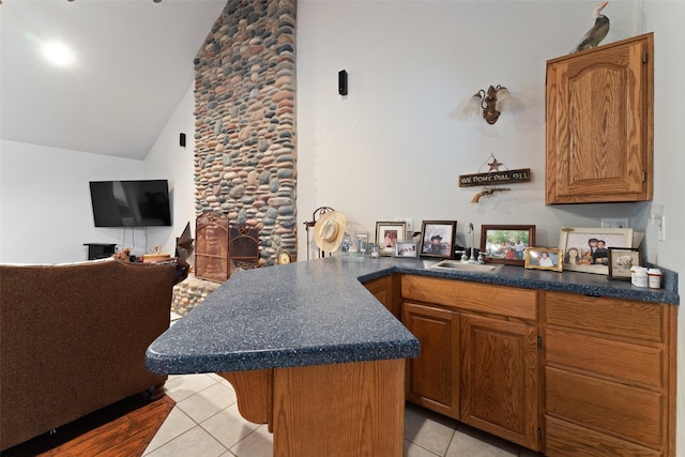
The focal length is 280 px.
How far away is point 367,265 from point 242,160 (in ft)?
8.71

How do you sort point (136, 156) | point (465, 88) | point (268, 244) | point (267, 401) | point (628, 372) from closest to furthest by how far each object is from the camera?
point (267, 401)
point (628, 372)
point (465, 88)
point (268, 244)
point (136, 156)

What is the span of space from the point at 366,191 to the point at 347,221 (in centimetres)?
37

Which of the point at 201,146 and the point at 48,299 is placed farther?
the point at 201,146

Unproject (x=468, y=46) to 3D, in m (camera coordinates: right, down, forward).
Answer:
(0.97, -1.41, 2.14)

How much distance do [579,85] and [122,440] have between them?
3.32 m

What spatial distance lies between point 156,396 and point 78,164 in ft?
17.0

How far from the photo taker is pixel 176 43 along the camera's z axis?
4148 millimetres

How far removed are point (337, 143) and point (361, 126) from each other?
315 mm

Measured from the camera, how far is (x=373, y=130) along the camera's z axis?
2.62 meters

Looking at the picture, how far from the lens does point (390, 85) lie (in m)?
2.52

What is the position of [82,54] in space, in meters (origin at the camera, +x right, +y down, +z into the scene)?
(-3.55, -2.39, 3.78)

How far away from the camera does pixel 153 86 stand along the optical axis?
452cm

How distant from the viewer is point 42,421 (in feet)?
5.05

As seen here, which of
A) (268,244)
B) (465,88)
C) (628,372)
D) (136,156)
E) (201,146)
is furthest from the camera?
(136,156)

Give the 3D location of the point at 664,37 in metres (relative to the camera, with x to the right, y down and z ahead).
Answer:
(1.42, -0.84, 1.22)

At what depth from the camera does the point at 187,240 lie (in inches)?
174

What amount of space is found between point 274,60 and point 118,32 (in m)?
2.34

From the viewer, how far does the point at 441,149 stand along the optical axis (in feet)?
7.41

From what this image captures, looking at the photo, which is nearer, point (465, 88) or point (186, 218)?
point (465, 88)

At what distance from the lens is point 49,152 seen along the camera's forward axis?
4781mm

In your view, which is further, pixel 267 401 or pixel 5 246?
pixel 5 246

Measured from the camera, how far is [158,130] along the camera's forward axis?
529 centimetres
